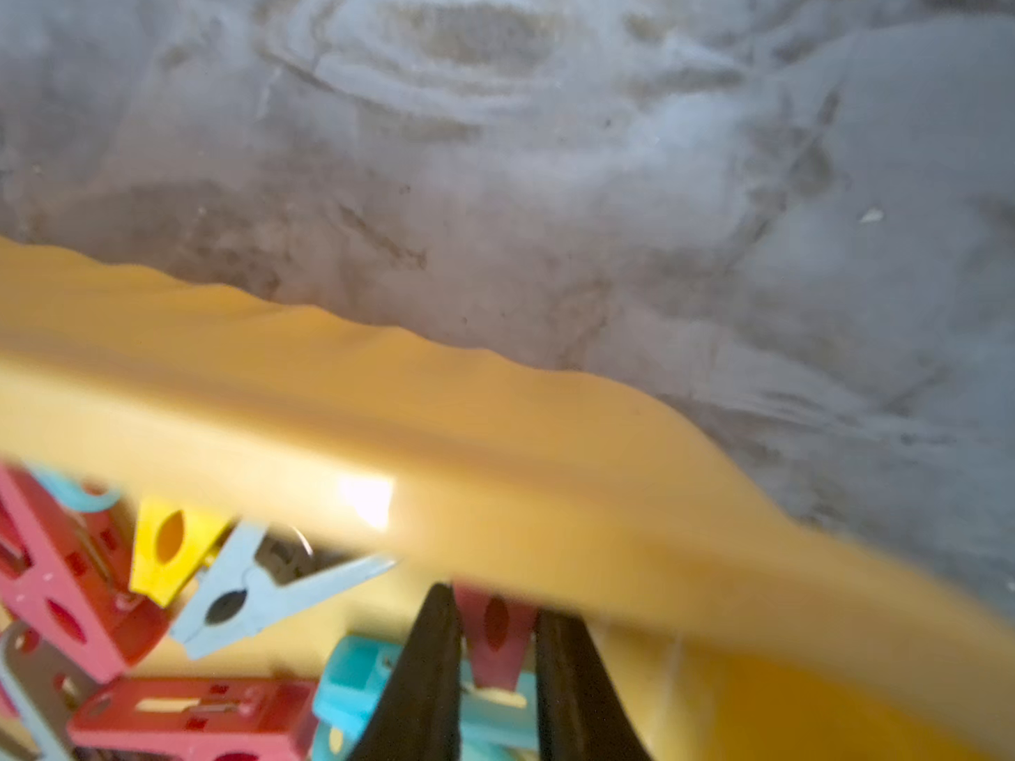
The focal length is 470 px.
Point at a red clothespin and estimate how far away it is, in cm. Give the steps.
Pixel: (43, 562)
Endpoints: (0, 599), (70, 515)
Apparent size = √((70 − 0)² + (599 − 515)²) = 109 px
True size ≈ 2.1 cm
Distance = focal length × true size ÷ apparent size = 470 × 2.1 ÷ 109 = 9.1 cm
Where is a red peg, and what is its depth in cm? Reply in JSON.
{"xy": [498, 623], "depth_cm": 8.4}
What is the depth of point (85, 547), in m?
0.096
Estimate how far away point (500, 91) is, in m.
0.081
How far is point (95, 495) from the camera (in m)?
0.093
